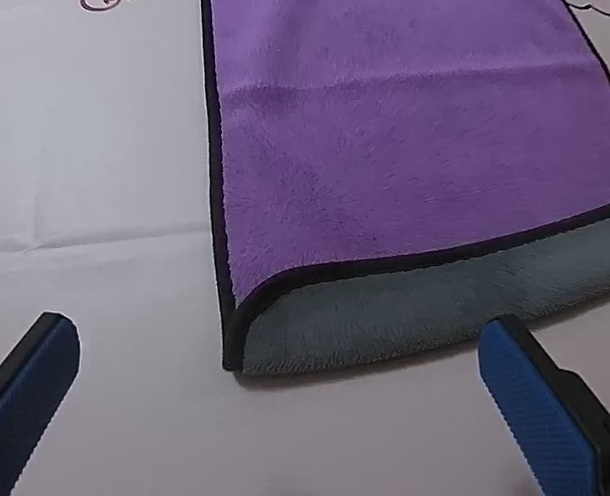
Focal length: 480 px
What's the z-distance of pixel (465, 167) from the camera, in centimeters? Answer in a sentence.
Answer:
The distance from the camera to pixel (465, 167) is 26.0 cm.
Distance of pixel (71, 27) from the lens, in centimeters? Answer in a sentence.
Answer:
The camera is separated from pixel (71, 27) by 28.6 cm.
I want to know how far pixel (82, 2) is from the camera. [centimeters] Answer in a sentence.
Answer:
In this image, the depth of pixel (82, 2) is roughly 29.5 cm.
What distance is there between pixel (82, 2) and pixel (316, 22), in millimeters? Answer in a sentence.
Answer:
Pixel (82, 2) and pixel (316, 22) are 179 mm apart.
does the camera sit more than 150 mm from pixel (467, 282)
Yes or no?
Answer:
Yes
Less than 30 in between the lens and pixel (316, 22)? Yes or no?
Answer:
Yes
